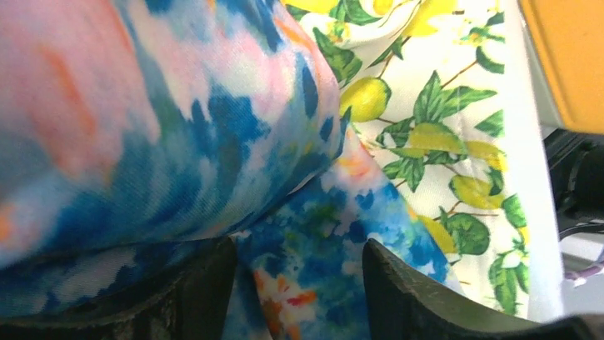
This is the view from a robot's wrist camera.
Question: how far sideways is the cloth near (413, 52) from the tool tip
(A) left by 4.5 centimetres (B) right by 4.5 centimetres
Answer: B

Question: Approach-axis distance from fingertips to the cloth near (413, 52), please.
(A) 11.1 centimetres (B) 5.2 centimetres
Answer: B

